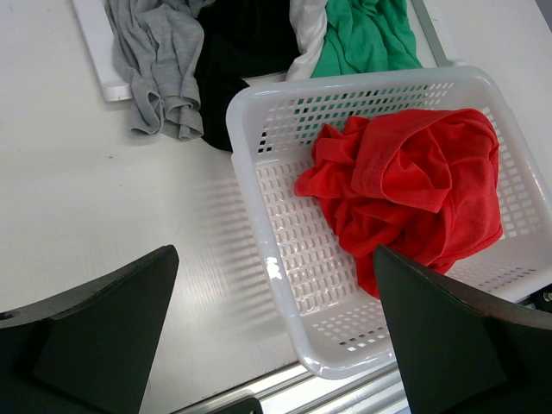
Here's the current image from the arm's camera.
Determine which of the white basket located at <336, 327> and the green fabric located at <368, 38> is farther from the gripper's fingertips and name it. -> the green fabric
Tell me whether the garment located at <403, 181> needs to go down or up in the image to reach the white basket located at <336, 327>. -> down
Would you say the claw sits to the right of the garment located at <403, 181>? (Y/N) -> N
